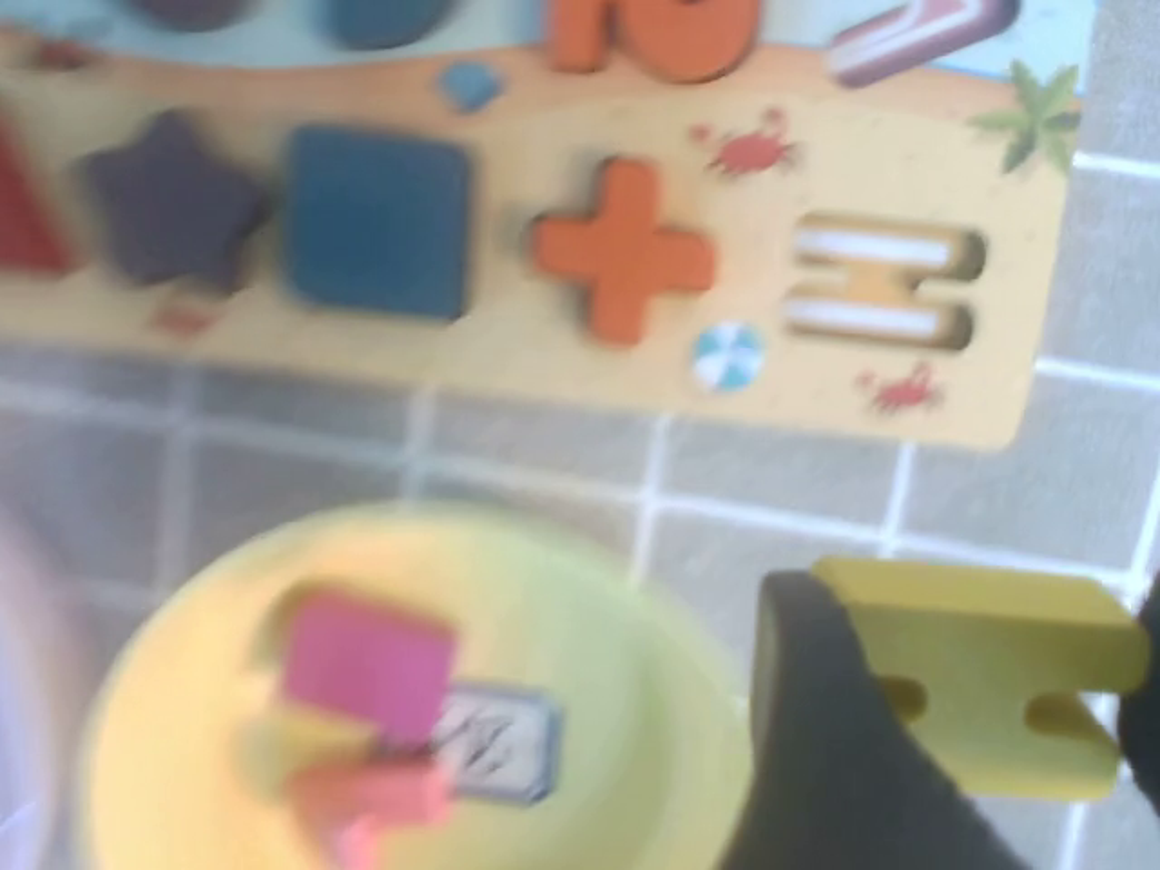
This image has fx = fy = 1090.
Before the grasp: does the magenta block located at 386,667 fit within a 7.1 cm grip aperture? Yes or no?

Yes

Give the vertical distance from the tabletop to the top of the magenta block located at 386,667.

Measured up from the tabletop, the highest point of the magenta block located at 386,667 is at 1.6 cm.

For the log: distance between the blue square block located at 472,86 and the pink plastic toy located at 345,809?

A string stretched from the blue square block located at 472,86 to the pink plastic toy located at 345,809 would measure 14.7 cm.

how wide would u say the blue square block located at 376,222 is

From the image, the width of the blue square block located at 376,222 is estimated at 3.4 cm.

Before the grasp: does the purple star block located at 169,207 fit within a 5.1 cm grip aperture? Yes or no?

Yes

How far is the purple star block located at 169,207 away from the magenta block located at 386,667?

The segment joining the purple star block located at 169,207 and the magenta block located at 386,667 has a length of 9.8 cm.

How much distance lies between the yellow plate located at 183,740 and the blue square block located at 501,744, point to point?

The straight-line distance between the yellow plate located at 183,740 and the blue square block located at 501,744 is 6.3 cm.

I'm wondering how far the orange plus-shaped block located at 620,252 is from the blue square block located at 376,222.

The blue square block located at 376,222 and the orange plus-shaped block located at 620,252 sit about 4.6 cm from each other.

